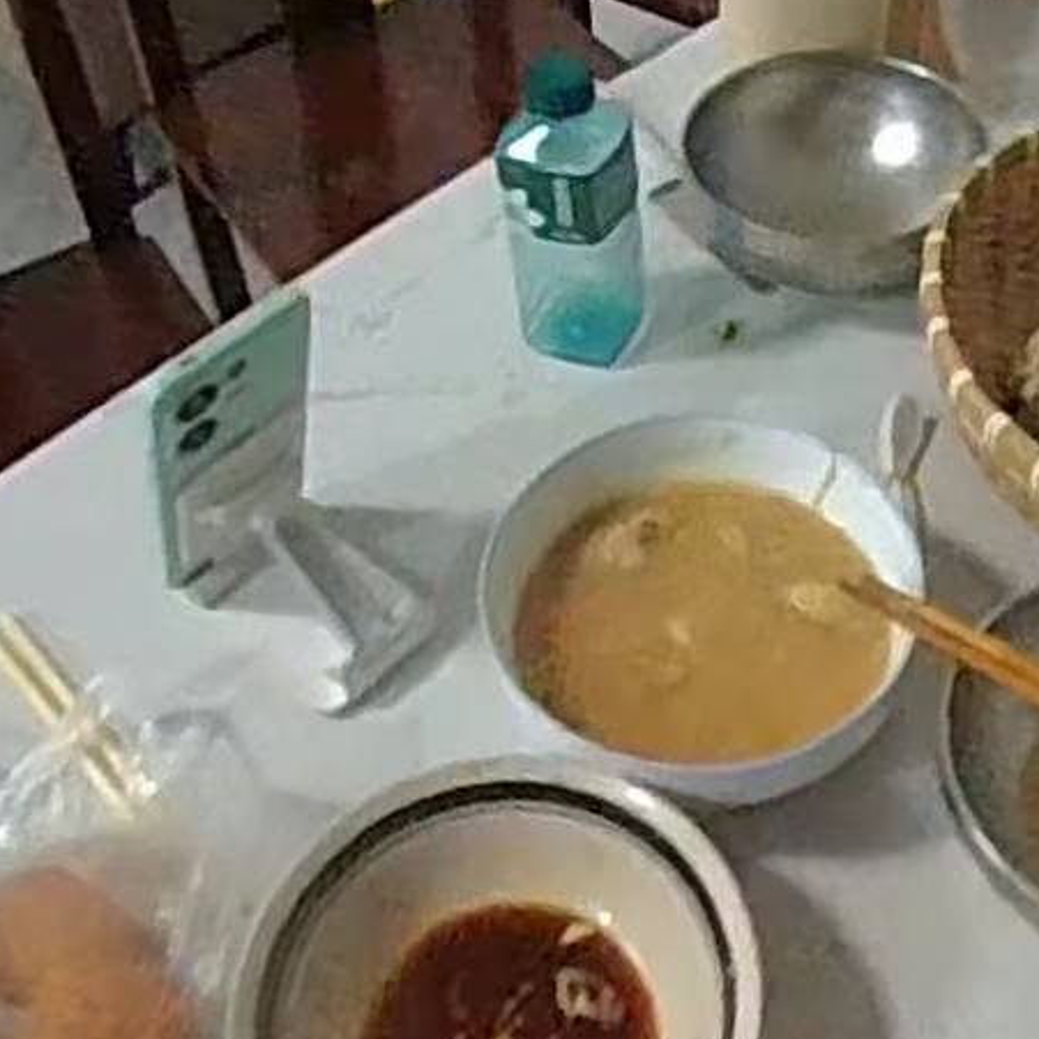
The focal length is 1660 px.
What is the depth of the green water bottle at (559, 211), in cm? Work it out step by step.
Endpoints: (554, 54), (587, 367)
Physical size ~ 15.0 cm
Size in the image = sqrt((587 - 554)**2 + (367 - 54)**2) = 315 px
Depth = focal length * physical size / size in the image = 1660 * 15.0 / 315 = 79.0 cm
